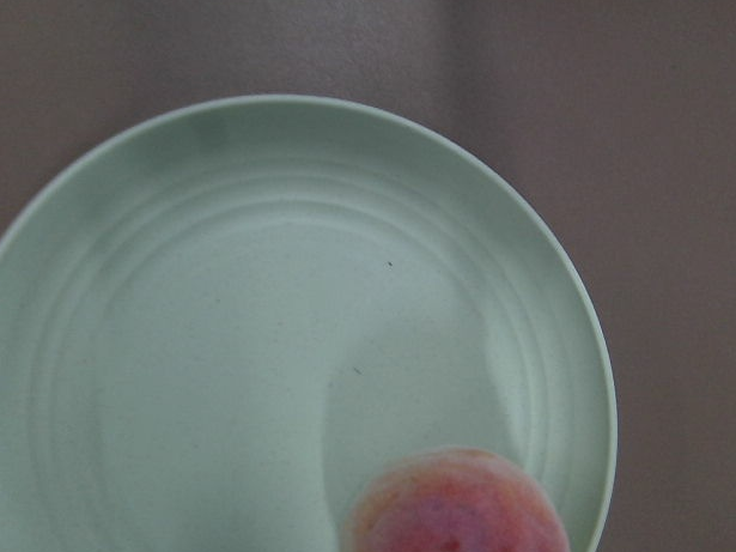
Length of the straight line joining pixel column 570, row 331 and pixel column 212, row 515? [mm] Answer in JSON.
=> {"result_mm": 149}
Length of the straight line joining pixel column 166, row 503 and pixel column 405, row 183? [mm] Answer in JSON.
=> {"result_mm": 147}
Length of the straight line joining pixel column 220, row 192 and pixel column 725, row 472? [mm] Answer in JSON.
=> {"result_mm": 235}
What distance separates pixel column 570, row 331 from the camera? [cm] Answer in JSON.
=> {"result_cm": 20.2}
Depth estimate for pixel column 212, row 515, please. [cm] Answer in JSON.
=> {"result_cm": 20.5}
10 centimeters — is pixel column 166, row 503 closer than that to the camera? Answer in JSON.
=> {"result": false}
